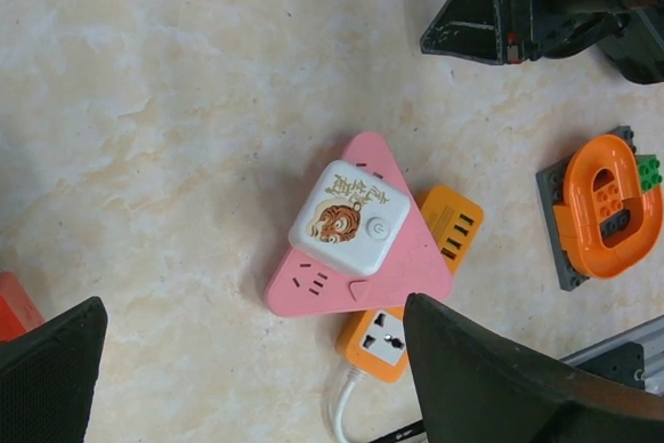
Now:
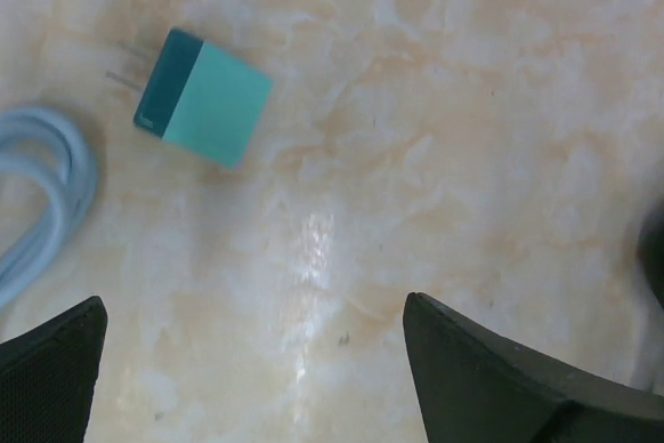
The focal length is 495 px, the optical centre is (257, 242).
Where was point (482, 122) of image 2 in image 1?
out of view
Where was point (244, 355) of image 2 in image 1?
out of view
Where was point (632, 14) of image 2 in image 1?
out of view
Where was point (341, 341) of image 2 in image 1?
out of view
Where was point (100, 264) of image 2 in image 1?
out of view
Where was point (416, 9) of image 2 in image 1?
out of view
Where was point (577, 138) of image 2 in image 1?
out of view
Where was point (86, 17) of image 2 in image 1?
out of view
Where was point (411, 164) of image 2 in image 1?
out of view
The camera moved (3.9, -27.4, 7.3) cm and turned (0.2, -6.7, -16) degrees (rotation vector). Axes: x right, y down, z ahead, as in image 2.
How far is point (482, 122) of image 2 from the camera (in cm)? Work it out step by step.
Same point in image 1: out of view, so can't triangulate
Depth by eye ≈ 24.6 cm
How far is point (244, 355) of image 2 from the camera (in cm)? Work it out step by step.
Same point in image 1: out of view, so can't triangulate
Depth by eye ≈ 24.6 cm
